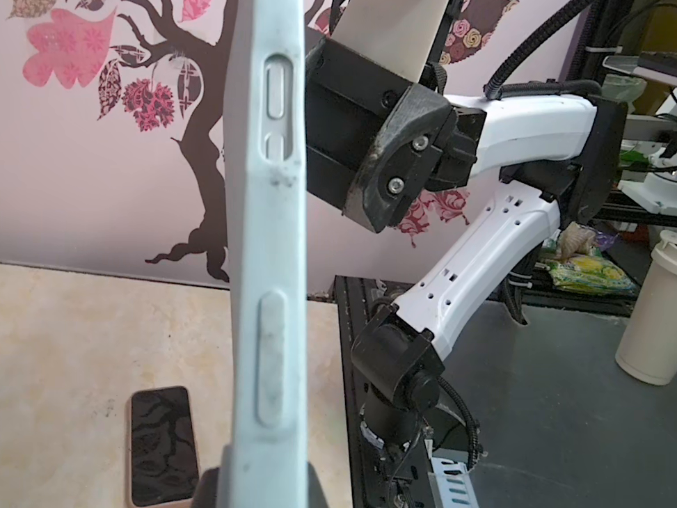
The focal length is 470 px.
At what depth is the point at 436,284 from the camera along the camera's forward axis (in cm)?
51.7

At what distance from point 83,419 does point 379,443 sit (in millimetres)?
347

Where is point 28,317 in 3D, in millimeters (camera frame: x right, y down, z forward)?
(-471, 91, 638)

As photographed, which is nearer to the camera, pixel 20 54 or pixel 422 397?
pixel 422 397

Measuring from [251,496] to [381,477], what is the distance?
51.6cm

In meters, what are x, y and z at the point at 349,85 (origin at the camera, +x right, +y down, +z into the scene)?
(0.004, -0.077, 0.228)

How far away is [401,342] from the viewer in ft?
1.642

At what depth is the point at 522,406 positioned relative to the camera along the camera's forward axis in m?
0.670

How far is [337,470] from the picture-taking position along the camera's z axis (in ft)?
1.761

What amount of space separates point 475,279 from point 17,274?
713mm

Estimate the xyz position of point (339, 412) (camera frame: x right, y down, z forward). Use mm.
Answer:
(-4, 184, 607)

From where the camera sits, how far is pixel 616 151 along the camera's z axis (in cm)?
51.2

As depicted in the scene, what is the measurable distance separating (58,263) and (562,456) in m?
0.841

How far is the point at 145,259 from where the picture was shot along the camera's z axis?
82.4 centimetres

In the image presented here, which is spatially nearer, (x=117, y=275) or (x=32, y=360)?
(x=32, y=360)

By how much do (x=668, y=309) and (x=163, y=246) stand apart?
0.751 metres

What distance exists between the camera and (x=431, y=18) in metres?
0.228

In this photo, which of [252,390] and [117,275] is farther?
[117,275]

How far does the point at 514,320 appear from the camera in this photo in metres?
0.830

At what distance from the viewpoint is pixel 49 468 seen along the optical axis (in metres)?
0.461

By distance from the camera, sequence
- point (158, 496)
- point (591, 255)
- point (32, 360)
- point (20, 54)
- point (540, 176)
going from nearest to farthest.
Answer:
1. point (158, 496)
2. point (540, 176)
3. point (32, 360)
4. point (20, 54)
5. point (591, 255)

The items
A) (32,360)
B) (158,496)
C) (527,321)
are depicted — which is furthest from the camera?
(527,321)

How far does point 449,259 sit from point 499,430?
8.99 inches
